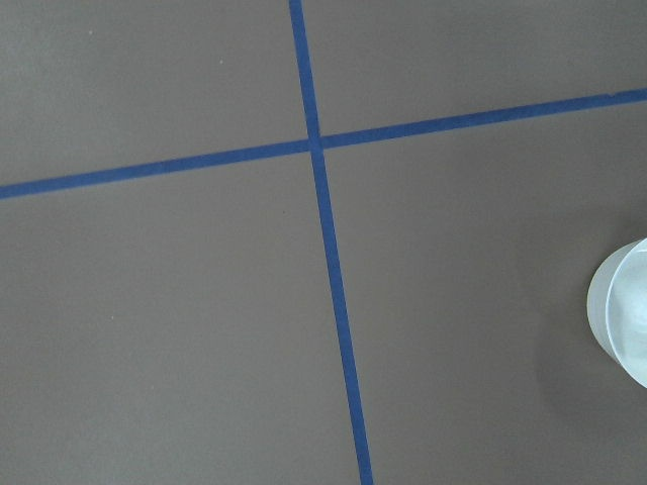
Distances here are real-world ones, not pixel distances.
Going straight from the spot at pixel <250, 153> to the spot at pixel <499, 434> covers 0.298 m.
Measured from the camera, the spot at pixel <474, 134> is 0.369 m away.
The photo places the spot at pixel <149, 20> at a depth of 0.364 m.
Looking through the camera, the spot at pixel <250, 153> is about 0.368 m away.
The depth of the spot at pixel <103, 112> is 0.365 m.
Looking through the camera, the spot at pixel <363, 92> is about 0.368 m away.
